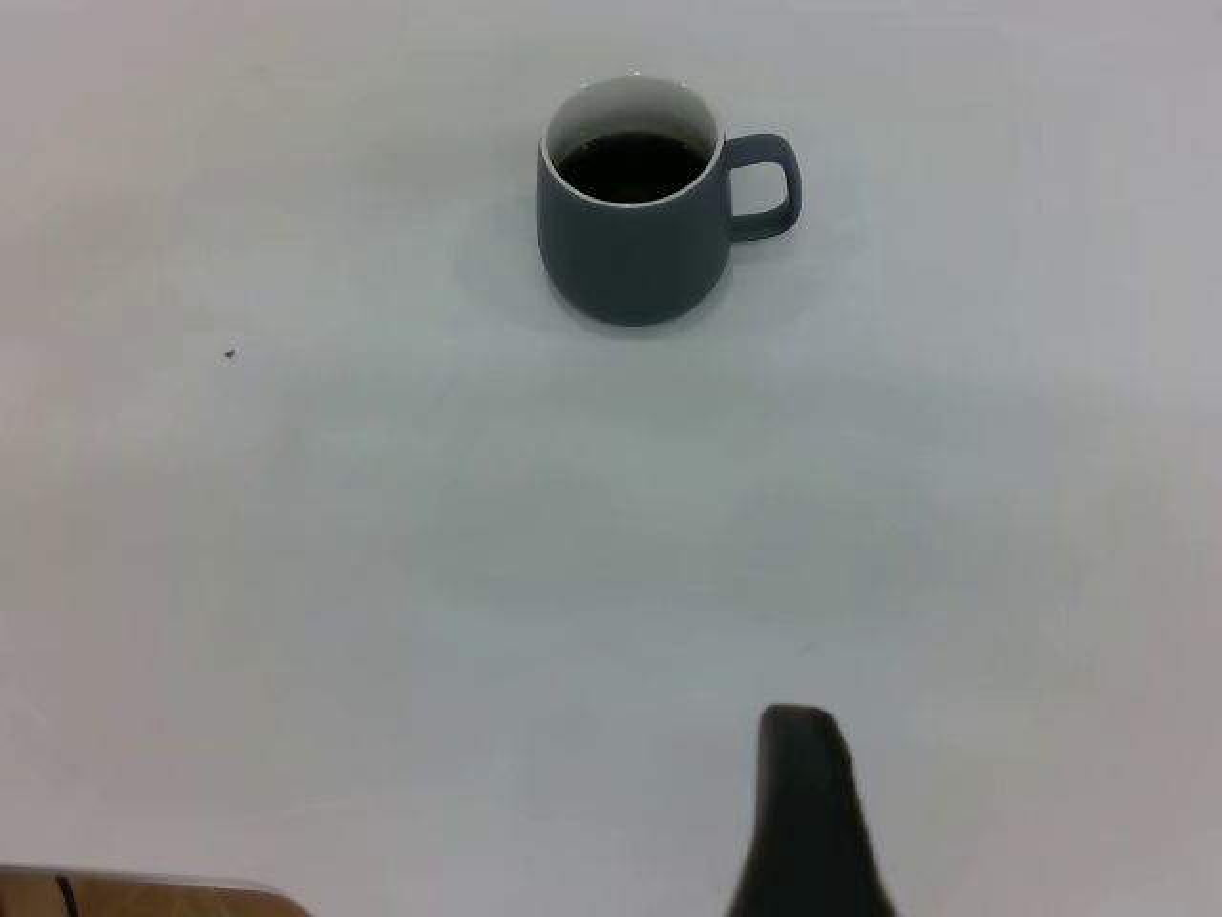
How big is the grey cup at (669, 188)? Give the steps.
Physical span: about 11.2 cm
Opposite edges: (669, 81), (669, 319)
Apparent span = 319 - 81 = 238 px
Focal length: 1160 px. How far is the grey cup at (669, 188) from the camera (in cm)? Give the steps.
Distance from the camera = focal length * physical span / apparent span = 1160 * 11.2 / 238 = 54.6 cm
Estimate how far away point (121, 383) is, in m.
0.565
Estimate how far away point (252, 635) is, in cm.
50.0
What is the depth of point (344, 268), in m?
0.599
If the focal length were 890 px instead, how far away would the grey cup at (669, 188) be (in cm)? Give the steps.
Distance from the camera = focal length * physical span / apparent span = 890 * 11.2 / 238 = 41.9 cm
